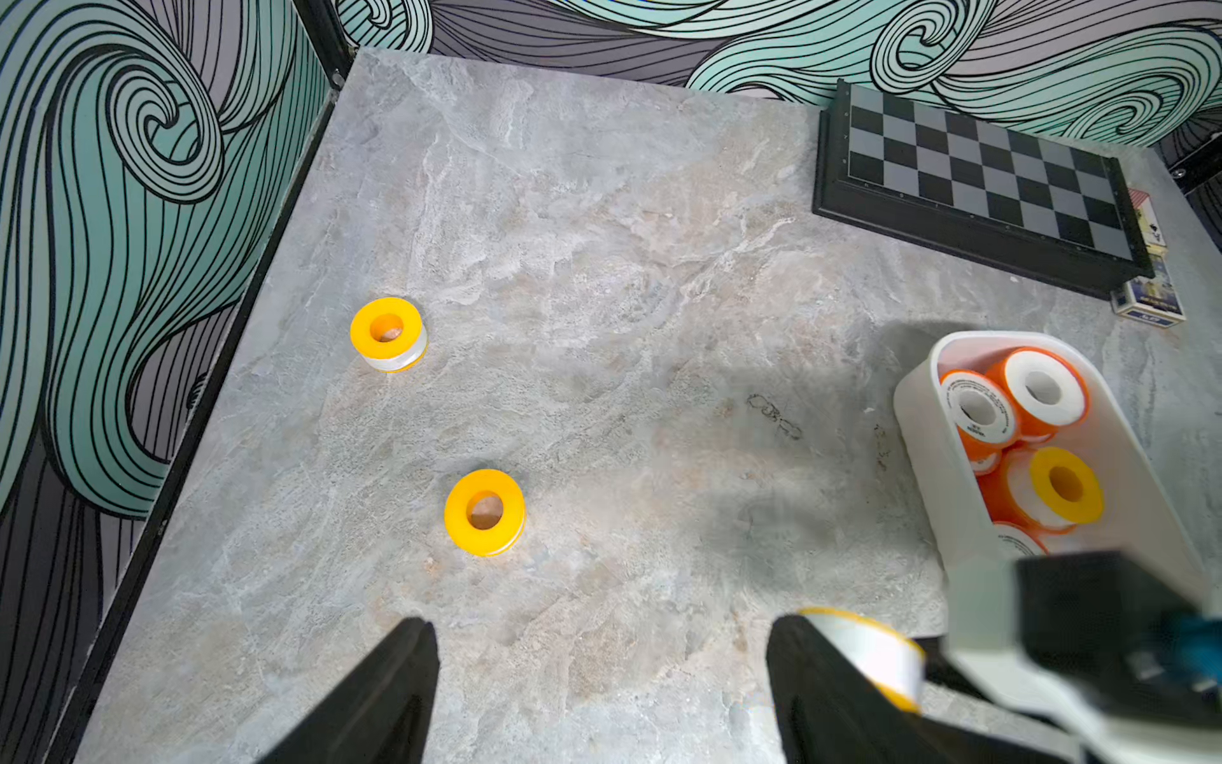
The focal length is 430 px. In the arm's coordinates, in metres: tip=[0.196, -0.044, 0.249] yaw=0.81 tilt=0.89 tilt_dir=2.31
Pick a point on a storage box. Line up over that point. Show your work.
Storage box: pixel (926, 448)
Where the gripper would land: (575, 602)
Gap right in the picture: about 0.300 m
Gap up in the picture: about 0.113 m
Picture right, in the arm's axes = (cos(yaw), sin(yaw)) = (cos(0.81), sin(0.81)) = (0.689, 0.724)
Picture up, in the arm's axes = (-sin(yaw), cos(yaw)) = (-0.724, 0.689)
Move = gap right * picture right + gap up * picture up = 0.300 * (0.689, 0.724) + 0.113 * (-0.724, 0.689) = (0.125, 0.295) m
New position = tip + move = (0.196, -0.044) + (0.125, 0.295) = (0.321, 0.251) m
Length of the move = sqrt(0.125^2 + 0.295^2) = 0.320 m
Lined up to begin with (within 0.02 m)? 0.320 >= 0.02, so no
